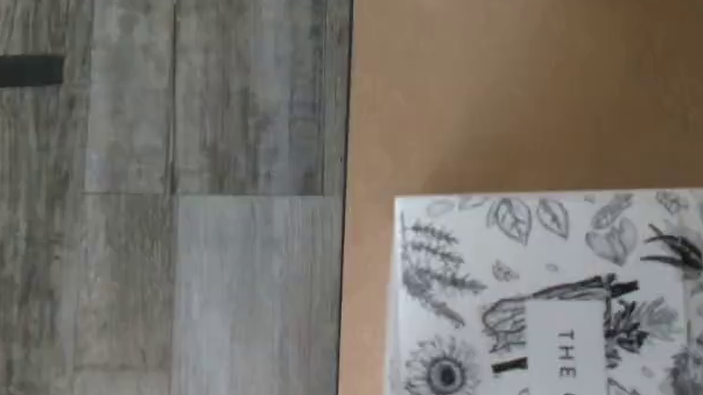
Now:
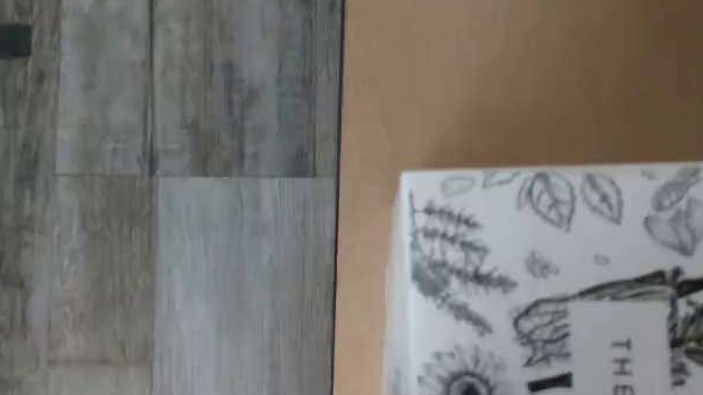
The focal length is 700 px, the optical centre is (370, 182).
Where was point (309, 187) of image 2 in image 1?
[317, 204]
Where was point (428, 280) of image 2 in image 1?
[415, 284]
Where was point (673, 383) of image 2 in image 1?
[607, 366]
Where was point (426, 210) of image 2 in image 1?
[414, 227]
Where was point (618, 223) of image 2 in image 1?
[565, 238]
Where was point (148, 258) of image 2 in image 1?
[168, 270]
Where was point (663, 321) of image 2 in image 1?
[600, 316]
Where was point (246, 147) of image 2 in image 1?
[260, 168]
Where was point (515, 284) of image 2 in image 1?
[484, 287]
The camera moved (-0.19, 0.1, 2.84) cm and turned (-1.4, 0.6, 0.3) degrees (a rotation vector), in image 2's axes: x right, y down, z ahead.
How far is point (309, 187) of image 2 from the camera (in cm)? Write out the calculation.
In image 1: (317, 204)
Lens distortion: small
With the camera's turn undone = (317, 204) rotated by (1.4, -0.6, -0.3) degrees = (310, 187)
Disparity in x = 310 - 309 = 1 px, too small to triangulate
Estimated depth: about 36.9 cm
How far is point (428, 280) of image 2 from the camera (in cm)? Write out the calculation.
In image 1: (415, 284)
Lens distortion: small
With the camera's turn undone = (415, 284) rotated by (1.4, -0.6, -0.3) degrees = (408, 266)
Disparity in x = 408 - 428 = -20 px
Pixels from centre = 408 - 370 = 38 px
Depth = (focal length * move right - pixels from centre * move ahead) / disparity = (700 * (-0.19) - 38 * 2.84) / (-20) = (-133 - 107.92) / (-20) = -240.92 / (-20) = 12.0 cm
